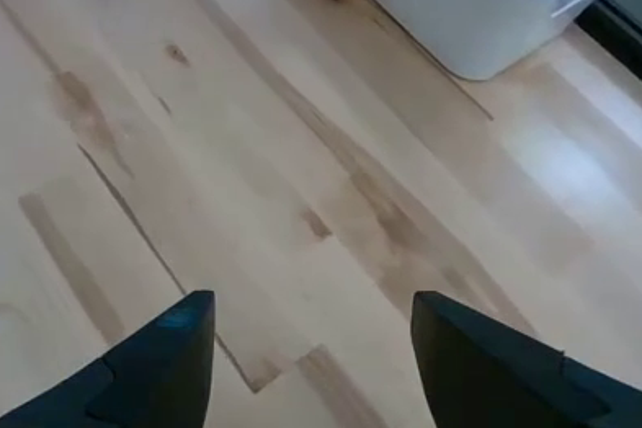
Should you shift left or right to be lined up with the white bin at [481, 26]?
Right.
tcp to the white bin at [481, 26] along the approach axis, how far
About 243 millimeters.
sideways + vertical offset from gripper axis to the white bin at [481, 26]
Right 110 millimeters, then up 61 millimeters.
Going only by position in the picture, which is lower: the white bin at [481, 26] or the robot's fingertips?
The robot's fingertips.
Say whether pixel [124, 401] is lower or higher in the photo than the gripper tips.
Lower.
